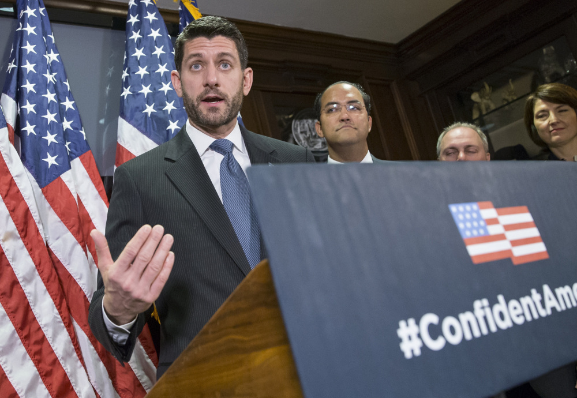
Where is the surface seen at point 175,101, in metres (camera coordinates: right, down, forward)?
(-0.63, -0.54, 2.59)

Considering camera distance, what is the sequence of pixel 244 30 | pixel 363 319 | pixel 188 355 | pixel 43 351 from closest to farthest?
1. pixel 363 319
2. pixel 188 355
3. pixel 43 351
4. pixel 244 30

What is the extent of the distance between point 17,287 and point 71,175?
587 millimetres

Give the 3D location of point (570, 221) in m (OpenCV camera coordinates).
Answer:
(0.39, 0.03, 0.65)

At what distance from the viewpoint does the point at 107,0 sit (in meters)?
3.06

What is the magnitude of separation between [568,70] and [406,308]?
3850mm

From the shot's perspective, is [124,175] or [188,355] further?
[124,175]

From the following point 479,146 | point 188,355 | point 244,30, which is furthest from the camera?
point 244,30

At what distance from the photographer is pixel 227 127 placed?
1.38 meters

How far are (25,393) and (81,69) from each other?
1.91 meters

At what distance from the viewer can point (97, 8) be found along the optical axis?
301 cm

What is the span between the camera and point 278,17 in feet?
12.1

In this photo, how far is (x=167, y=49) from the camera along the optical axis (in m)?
2.71

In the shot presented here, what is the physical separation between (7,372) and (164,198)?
1.23 metres

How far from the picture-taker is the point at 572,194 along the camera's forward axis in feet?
2.23

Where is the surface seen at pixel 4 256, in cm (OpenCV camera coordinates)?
(-117, 24, 194)

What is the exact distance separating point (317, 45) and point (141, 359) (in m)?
2.94

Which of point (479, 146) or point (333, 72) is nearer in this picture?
point (479, 146)

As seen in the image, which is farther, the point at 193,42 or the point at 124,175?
the point at 193,42

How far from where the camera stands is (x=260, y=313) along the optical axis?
485mm

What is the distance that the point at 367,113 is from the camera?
249cm

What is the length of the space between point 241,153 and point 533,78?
10.8 feet

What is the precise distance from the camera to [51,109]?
2324 mm
